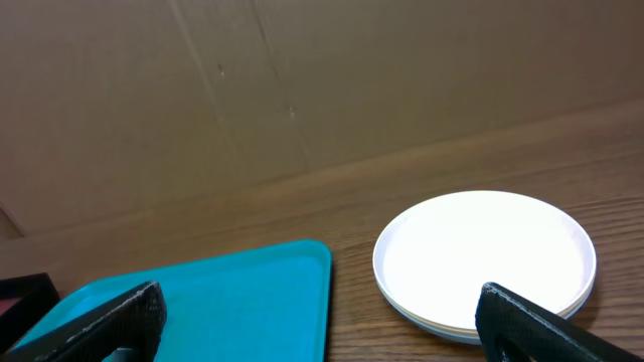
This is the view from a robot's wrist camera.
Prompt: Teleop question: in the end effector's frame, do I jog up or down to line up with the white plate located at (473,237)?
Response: down

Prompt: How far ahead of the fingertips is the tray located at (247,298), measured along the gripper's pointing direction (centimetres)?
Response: 21.4 centimetres

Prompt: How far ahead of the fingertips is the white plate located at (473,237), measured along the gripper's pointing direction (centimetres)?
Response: 21.7 centimetres

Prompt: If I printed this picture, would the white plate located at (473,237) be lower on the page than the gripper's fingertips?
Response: no

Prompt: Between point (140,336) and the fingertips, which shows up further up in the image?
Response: the fingertips

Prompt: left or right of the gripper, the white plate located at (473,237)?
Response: right

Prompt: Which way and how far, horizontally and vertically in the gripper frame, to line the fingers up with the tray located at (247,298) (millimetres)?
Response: 85 millimetres to the left / 210 millimetres down

